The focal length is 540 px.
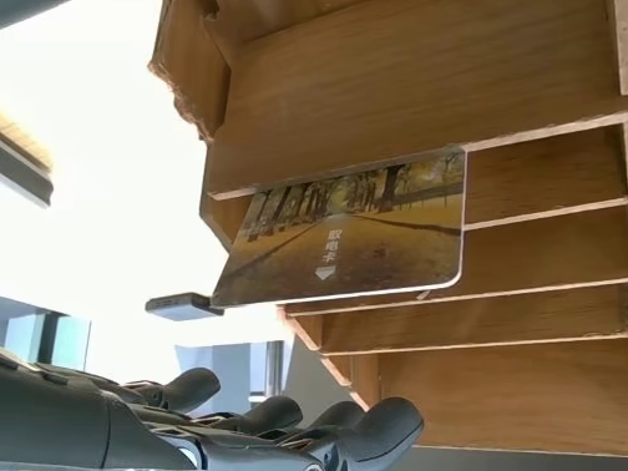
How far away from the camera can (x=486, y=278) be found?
16.2cm

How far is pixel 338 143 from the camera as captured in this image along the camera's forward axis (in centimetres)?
13.9

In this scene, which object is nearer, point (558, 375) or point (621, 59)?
point (621, 59)

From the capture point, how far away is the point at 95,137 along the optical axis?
0.28 metres

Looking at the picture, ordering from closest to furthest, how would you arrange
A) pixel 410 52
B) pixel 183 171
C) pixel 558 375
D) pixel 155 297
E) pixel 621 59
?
pixel 621 59 → pixel 410 52 → pixel 558 375 → pixel 183 171 → pixel 155 297

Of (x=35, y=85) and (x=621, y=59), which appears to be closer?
(x=621, y=59)

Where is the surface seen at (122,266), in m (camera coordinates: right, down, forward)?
(-0.170, 0.027, 0.468)

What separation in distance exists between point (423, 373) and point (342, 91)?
138 millimetres

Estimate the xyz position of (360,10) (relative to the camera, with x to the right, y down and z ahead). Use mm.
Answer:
(13, -62, 154)

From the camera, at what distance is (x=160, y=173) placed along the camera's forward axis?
31.7cm

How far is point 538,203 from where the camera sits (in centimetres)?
13.7

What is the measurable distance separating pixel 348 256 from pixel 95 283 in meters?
0.46

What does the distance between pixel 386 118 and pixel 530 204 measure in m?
0.04

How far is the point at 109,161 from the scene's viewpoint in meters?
0.30

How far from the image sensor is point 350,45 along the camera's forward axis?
0.15 metres

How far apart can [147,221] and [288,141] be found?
25.6 cm

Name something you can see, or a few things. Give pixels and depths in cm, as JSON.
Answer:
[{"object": "key card", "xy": [348, 226], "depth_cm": 12.3}]

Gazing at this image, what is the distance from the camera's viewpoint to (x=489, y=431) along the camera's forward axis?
0.21 metres
